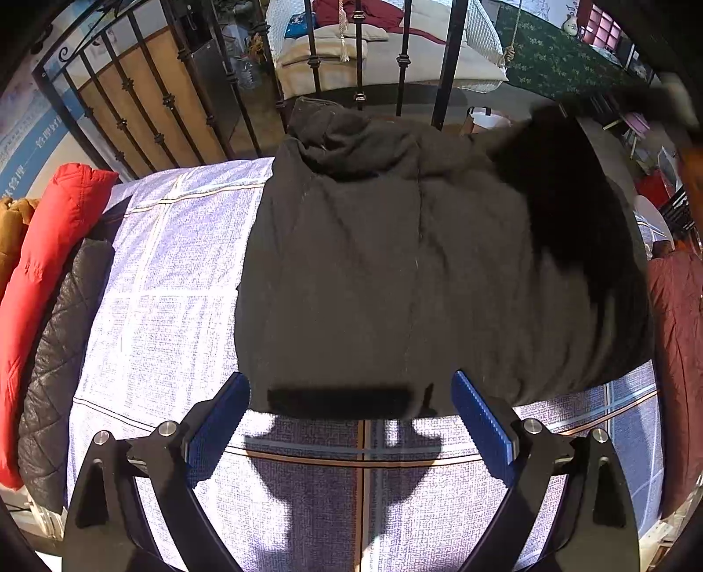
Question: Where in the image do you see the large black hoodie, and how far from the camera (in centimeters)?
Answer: (396, 273), 24.4 cm

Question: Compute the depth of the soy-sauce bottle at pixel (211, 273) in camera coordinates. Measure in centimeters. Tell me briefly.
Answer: I can't see the soy-sauce bottle here.

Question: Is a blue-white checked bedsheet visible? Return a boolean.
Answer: True

